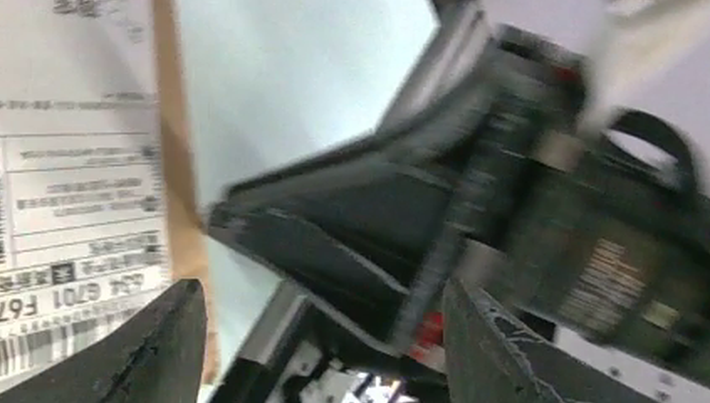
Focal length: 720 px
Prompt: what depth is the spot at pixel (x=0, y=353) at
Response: About 7.8 in.

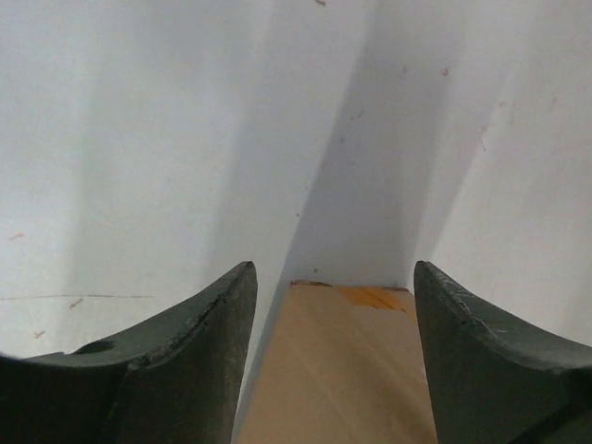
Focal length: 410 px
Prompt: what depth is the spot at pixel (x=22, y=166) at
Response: About 6.3 in.

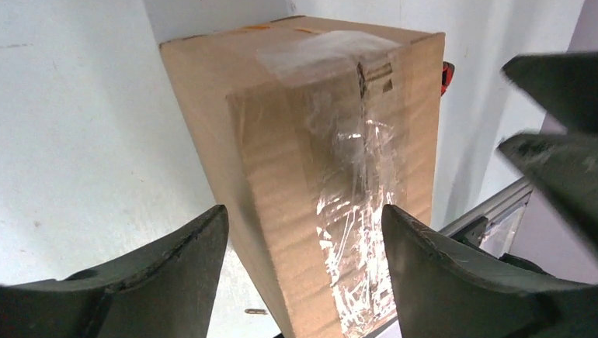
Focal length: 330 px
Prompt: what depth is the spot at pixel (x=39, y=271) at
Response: About 7.8 in.

